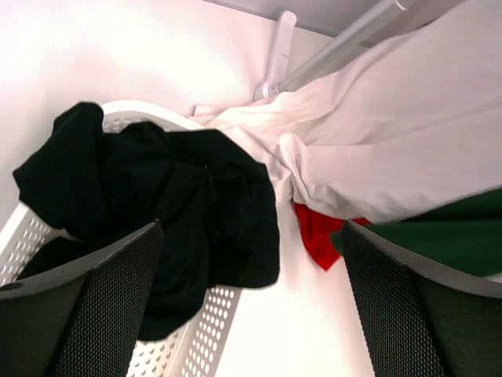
To drag the black t-shirt at (157, 196) toward the middle of the image, which side of it do you hold, left or right?
right
Suppose two grippers wait at opposite side edges of the image. Which one, right or left, has the longer reach to the black t-shirt at (157, 196)?
right
